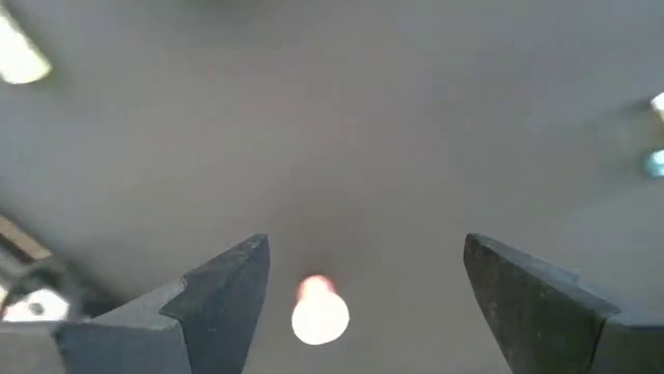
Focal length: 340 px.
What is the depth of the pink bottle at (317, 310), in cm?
18.8
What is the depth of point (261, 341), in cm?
24.5
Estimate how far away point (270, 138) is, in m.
0.25
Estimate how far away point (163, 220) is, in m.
0.24
